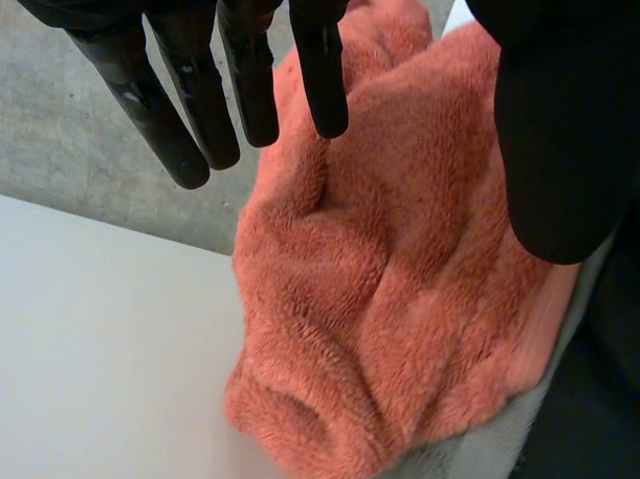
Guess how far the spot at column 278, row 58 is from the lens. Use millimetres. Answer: 437 millimetres.
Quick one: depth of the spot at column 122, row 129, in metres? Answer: 0.42 metres.
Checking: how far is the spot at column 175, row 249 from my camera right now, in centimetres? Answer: 44 centimetres.
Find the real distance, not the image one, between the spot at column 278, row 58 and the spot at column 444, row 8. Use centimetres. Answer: 19 centimetres.
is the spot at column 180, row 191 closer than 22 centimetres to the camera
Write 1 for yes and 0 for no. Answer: 0
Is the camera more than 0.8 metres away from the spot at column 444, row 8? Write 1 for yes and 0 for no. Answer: 0
